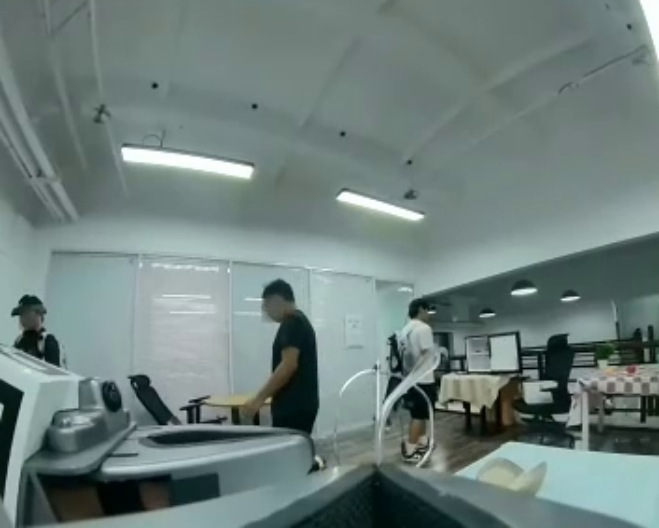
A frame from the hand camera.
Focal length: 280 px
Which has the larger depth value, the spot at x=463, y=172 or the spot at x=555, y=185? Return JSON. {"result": "spot at x=463, y=172"}
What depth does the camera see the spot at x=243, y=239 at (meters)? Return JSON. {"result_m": 3.71}
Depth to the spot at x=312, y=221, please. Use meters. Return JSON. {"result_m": 4.22}
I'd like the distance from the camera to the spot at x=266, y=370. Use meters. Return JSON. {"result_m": 3.26}
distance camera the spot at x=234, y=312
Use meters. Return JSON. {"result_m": 3.34}
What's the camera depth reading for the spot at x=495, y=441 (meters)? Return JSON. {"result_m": 2.16}
